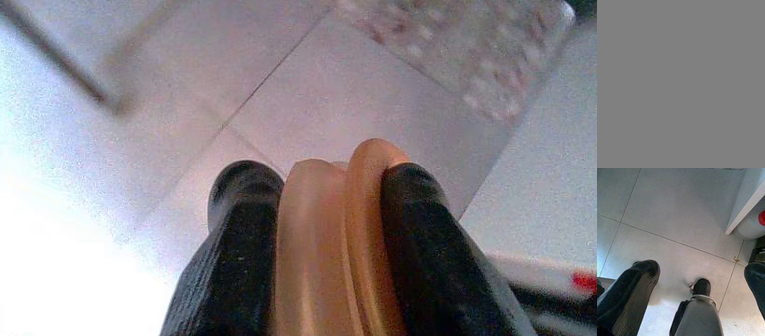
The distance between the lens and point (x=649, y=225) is 678 mm.
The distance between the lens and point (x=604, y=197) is 728 mm.
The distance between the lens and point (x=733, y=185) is 604 mm.
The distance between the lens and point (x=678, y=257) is 649 mm.
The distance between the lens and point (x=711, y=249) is 626 mm.
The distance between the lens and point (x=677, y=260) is 649 mm.
